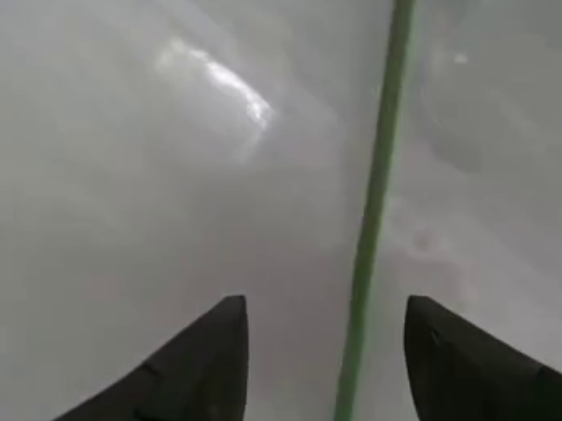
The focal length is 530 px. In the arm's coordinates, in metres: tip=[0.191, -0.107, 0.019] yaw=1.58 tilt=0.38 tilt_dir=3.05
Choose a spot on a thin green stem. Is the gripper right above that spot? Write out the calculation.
Thin green stem: at (376, 230)
Going straight down, the gripper lands at: (323, 315)
Offset right in the image ≈ 0.012 m
Offset up in the image ≈ 0.019 m
Image right, in the arm's axes = (cos(yaw), sin(yaw)) = (cos(1.58), sin(1.58)) = (-0.009, 1.000)
Image up, in the arm's axes = (-sin(yaw), cos(yaw)) = (-1.000, -0.009)
Move = offset right × image right + offset up × image up = 0.012 × (-0.009, 1.000) + 0.019 × (-1.000, -0.009) = (-0.019, 0.012) m
Goal = tip + move = (0.191, -0.107) + (-0.019, 0.012) = (0.172, -0.095) m
Distance to move = √((-0.019)² + 0.012²) = 0.022 m
Lined up (within 0.02 m)? 0.022 ≥ 0.02, so no
